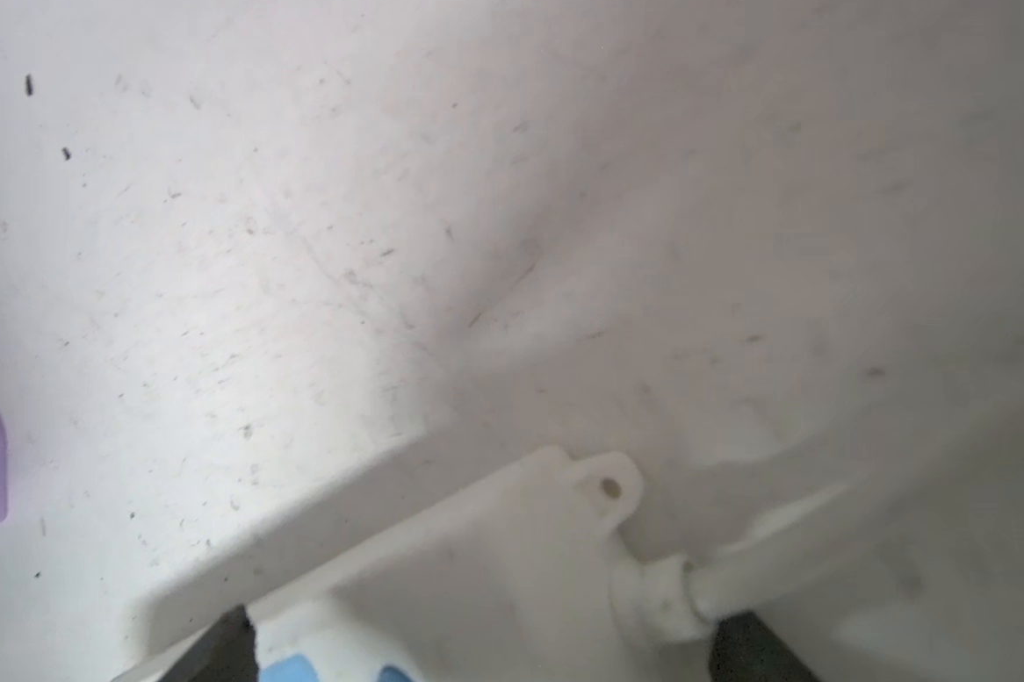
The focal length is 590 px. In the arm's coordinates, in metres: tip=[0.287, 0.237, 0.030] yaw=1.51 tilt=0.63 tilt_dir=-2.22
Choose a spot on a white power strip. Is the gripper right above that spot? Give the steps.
White power strip: pixel (515, 585)
Spot straight below the gripper: (490, 640)
Gap right in the image: about 0.007 m
Gap up in the image: about 0.012 m
Image right, in the arm's axes = (cos(yaw), sin(yaw)) = (cos(1.51), sin(1.51)) = (0.061, 0.998)
Image up, in the arm's axes = (-sin(yaw), cos(yaw)) = (-0.998, 0.061)
Move = gap right * image right + gap up * image up = 0.007 * (0.061, 0.998) + 0.012 * (-0.998, 0.061) = (-0.012, 0.008) m
Goal = tip + move = (0.287, 0.237) + (-0.012, 0.008) = (0.275, 0.245) m
Distance to move = sqrt((-0.012)^2 + 0.008^2) = 0.014 m
Lined up (within 0.02 m)? 0.014 < 0.02, so yes
